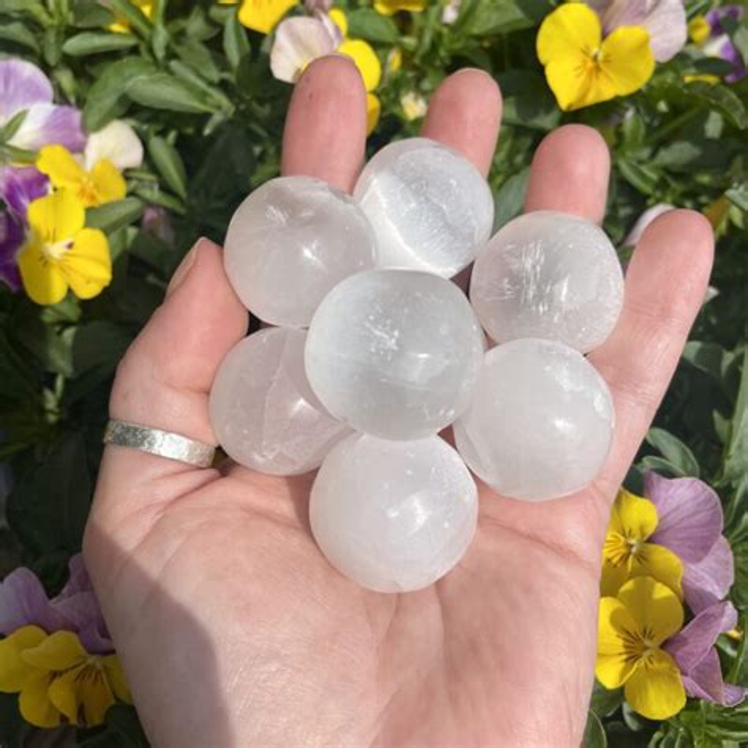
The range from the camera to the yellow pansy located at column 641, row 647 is 12.6 inches.
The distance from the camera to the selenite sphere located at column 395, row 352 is 11.6 inches.
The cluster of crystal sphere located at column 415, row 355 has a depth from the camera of 11.6 inches.
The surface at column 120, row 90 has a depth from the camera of 14.5 inches.
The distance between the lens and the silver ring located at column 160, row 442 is 12.3 inches.
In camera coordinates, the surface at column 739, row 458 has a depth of 13.7 inches.
